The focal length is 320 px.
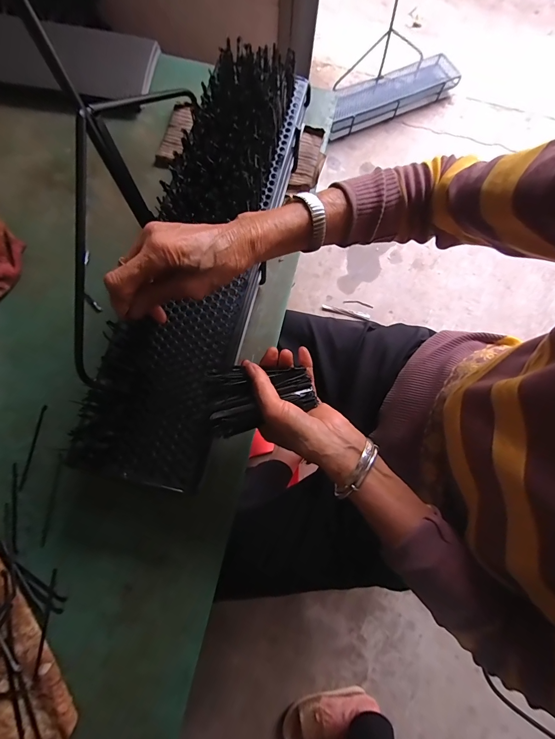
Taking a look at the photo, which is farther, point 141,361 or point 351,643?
point 351,643

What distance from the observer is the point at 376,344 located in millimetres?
502

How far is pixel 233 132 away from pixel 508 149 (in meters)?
1.66

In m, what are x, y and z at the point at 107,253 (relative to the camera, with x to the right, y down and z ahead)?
(-0.269, -0.183, 0.513)

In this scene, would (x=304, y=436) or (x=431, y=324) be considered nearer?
(x=304, y=436)

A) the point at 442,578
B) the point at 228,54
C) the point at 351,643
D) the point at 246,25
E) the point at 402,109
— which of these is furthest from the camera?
the point at 402,109

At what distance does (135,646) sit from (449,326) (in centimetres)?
122.3

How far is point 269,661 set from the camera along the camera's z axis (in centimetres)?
89.4

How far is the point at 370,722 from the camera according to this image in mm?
732

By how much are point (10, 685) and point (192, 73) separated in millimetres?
978

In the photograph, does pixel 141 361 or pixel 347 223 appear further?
pixel 141 361

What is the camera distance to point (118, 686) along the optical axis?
369mm

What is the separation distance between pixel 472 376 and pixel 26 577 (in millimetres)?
565

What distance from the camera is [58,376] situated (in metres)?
0.47

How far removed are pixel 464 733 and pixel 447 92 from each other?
7.505 feet

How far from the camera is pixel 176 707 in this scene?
0.36 metres

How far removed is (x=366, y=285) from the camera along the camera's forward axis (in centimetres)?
118.8

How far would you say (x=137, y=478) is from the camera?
353 mm

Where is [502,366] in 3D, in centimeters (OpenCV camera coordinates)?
(21.9, -0.2, 31.6)

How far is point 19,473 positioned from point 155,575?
8.74 inches

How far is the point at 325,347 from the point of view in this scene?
0.54m

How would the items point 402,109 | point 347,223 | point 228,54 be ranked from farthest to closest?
point 402,109 → point 228,54 → point 347,223

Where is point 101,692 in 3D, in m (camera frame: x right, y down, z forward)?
(-0.199, 0.367, 0.368)
